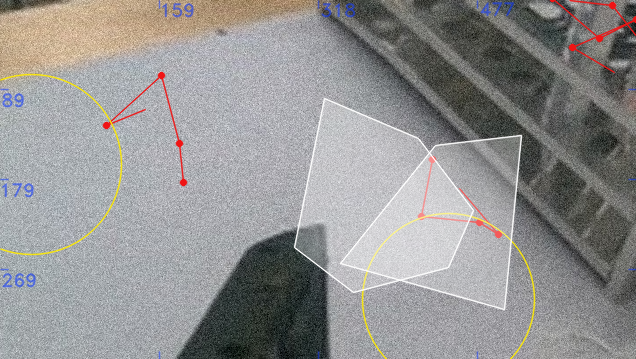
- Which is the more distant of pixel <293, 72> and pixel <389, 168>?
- Pixel <293, 72>.
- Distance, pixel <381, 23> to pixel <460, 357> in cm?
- 19.5 cm.
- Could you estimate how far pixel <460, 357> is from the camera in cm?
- 26.0 cm.
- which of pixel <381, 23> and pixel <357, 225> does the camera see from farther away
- Pixel <381, 23>.
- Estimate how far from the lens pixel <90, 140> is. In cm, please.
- 35.1 cm.
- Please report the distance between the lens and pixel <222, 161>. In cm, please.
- 34.2 cm.
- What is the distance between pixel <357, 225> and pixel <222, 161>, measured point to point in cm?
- 6.8 cm.
